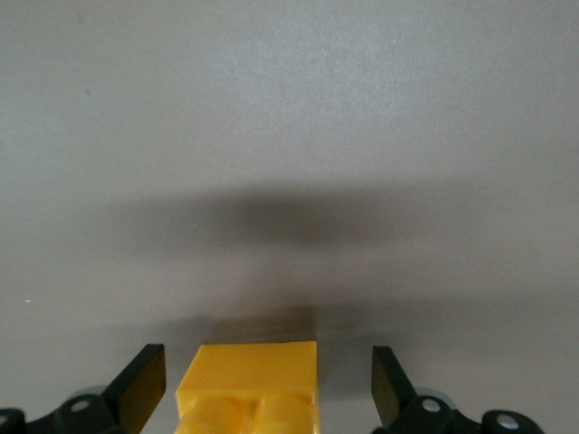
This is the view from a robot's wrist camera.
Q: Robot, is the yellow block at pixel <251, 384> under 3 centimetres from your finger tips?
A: yes
